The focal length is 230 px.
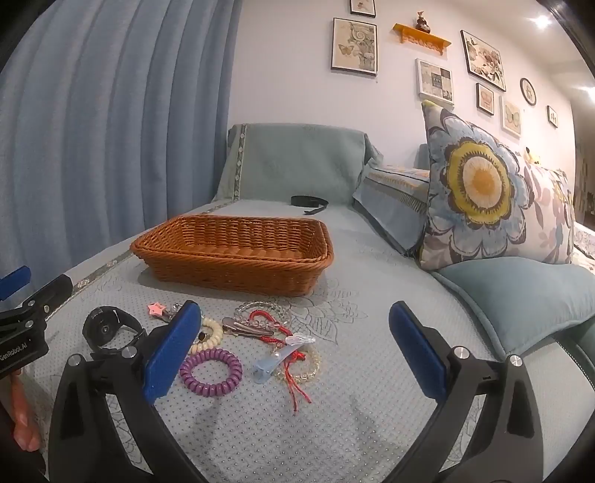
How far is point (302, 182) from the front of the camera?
47.11 inches

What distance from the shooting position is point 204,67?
88.4cm

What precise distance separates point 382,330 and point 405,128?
4.744ft

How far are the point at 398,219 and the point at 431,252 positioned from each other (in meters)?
0.209

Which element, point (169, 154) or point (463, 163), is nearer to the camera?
point (463, 163)

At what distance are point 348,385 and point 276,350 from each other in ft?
0.250

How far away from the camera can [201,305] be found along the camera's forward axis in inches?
10.41

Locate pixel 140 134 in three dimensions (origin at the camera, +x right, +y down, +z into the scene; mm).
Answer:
(-531, -366, 584)

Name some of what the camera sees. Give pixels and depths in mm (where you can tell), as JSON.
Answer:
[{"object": "black strap", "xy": [310, 202], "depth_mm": 1106}, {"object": "red cord", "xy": [299, 356]}, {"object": "flowered cushion", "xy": [483, 193], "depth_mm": 336}, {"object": "plain blue cushion", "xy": [521, 297]}, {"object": "pink star charm", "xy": [156, 309], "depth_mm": 229}, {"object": "blue clip", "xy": [269, 362], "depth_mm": 187}]

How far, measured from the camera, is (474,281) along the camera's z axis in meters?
0.311

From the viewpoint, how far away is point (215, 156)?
1284 mm

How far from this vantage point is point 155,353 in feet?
0.197

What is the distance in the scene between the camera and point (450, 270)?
384 mm

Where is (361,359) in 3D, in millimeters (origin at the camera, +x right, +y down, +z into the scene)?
(64, 117, 198)

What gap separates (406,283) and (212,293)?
1.057ft

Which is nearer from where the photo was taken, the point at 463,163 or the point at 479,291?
the point at 479,291

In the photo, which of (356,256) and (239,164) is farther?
(239,164)

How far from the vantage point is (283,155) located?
3.914 feet
